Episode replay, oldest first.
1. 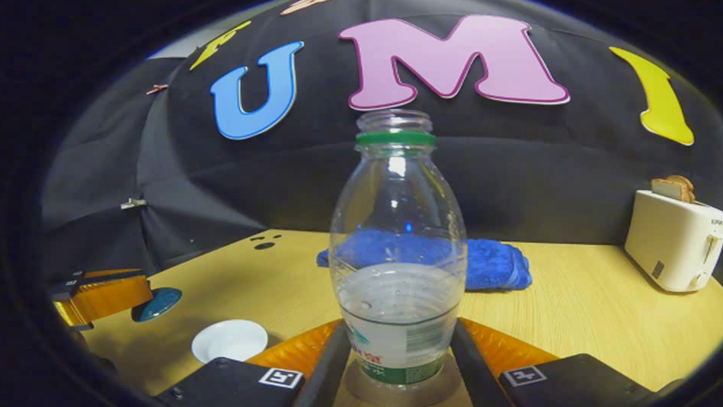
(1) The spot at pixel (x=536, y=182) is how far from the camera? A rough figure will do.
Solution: 14 inches
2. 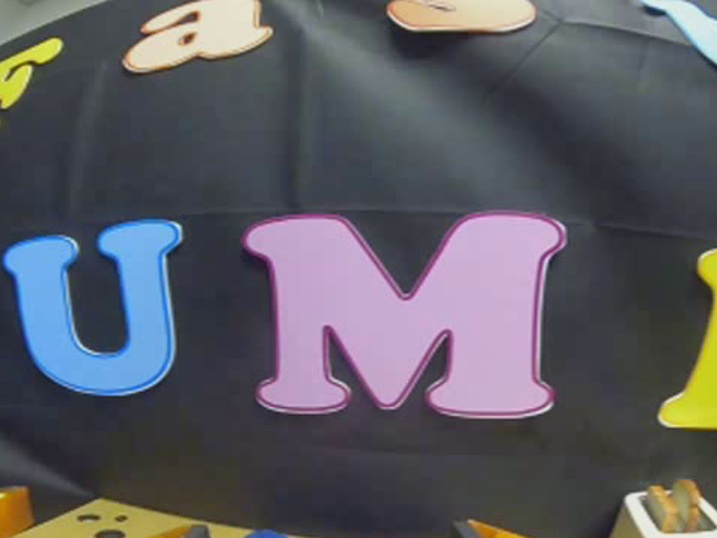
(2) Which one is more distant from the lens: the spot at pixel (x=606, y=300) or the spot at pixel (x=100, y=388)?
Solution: the spot at pixel (x=100, y=388)
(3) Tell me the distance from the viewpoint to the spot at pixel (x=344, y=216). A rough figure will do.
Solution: 22 inches
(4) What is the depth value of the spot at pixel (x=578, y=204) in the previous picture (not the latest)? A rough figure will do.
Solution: 12 inches
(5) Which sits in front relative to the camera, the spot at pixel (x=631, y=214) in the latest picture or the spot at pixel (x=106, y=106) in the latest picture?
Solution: the spot at pixel (x=631, y=214) in the latest picture
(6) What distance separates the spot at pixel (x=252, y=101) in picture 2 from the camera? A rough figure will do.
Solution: 22 inches
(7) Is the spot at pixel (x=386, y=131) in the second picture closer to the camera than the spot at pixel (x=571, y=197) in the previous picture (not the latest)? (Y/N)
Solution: N
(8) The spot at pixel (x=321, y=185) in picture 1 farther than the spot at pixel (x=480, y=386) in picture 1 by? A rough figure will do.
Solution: 21 inches
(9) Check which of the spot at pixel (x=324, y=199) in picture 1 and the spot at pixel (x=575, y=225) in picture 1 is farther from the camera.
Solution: the spot at pixel (x=324, y=199) in picture 1
